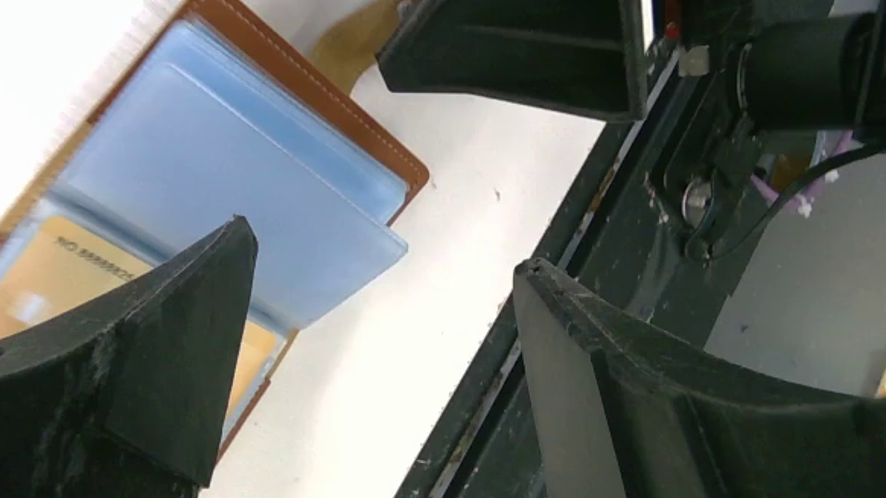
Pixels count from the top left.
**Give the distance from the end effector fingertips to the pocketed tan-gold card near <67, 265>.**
101 millimeters

